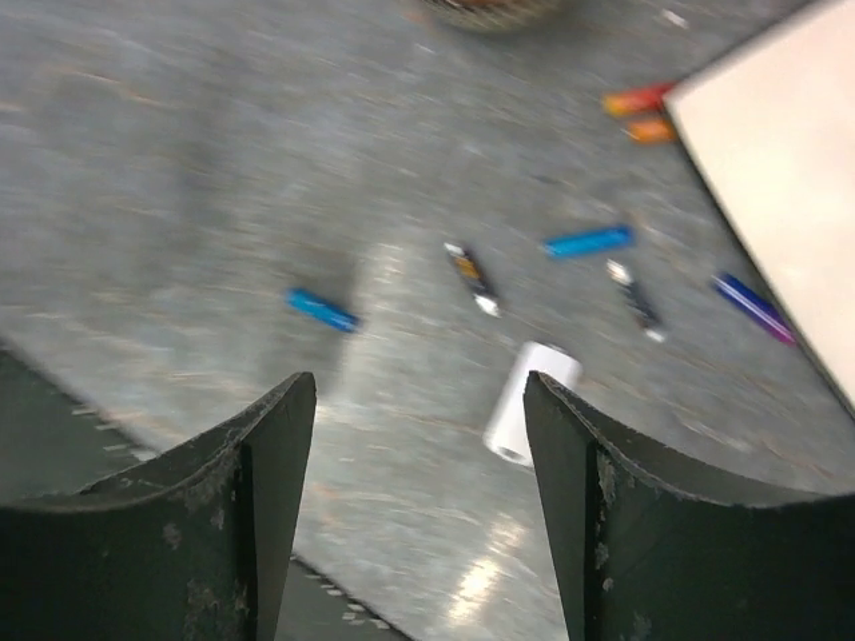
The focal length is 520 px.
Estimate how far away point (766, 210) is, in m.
0.24
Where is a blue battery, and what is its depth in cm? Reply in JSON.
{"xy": [303, 301], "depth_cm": 28.9}
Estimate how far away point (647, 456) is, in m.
0.09
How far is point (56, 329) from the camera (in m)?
0.33
